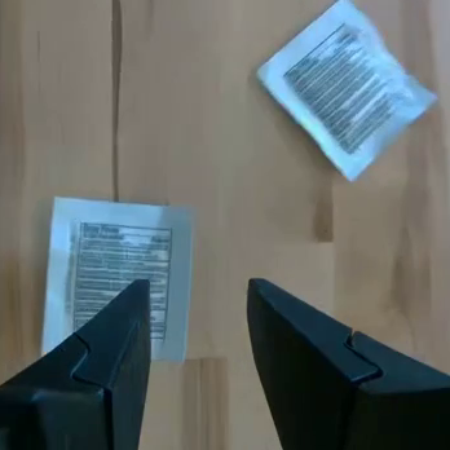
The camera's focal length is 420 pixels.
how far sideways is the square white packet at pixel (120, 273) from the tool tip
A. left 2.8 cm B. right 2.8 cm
A

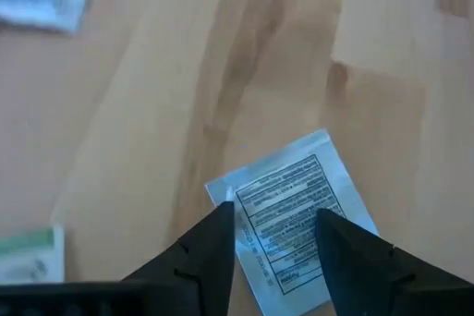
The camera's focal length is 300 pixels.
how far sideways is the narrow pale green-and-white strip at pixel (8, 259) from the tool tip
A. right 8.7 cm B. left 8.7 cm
B

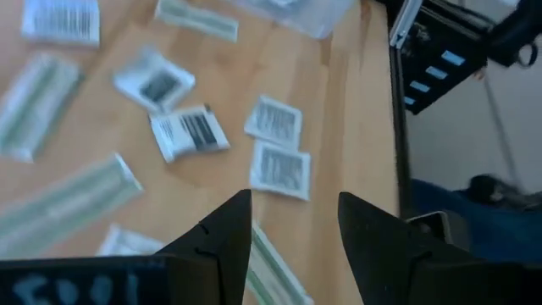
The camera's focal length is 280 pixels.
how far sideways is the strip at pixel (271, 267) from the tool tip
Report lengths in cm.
left 1.2 cm

